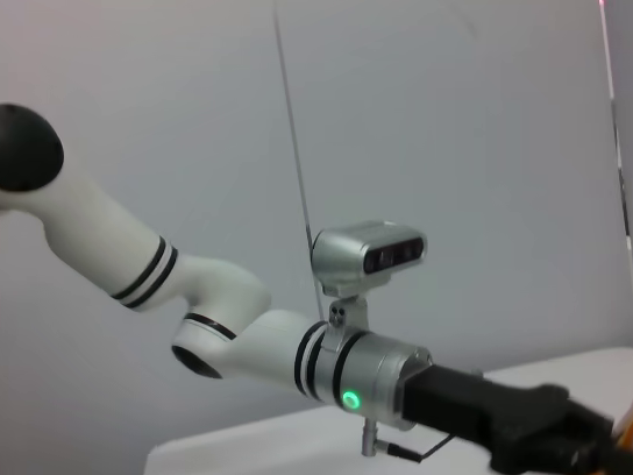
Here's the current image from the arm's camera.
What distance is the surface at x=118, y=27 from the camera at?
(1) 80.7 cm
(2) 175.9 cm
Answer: (1)
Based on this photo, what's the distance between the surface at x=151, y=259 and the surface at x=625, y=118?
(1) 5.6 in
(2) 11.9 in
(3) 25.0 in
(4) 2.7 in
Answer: (3)
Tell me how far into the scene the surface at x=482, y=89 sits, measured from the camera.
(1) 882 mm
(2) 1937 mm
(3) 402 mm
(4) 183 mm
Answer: (1)
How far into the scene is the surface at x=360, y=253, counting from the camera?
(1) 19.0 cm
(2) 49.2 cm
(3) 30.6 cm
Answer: (2)
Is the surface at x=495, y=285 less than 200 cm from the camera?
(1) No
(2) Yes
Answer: (2)
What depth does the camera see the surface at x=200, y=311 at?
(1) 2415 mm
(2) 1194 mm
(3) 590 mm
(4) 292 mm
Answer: (3)
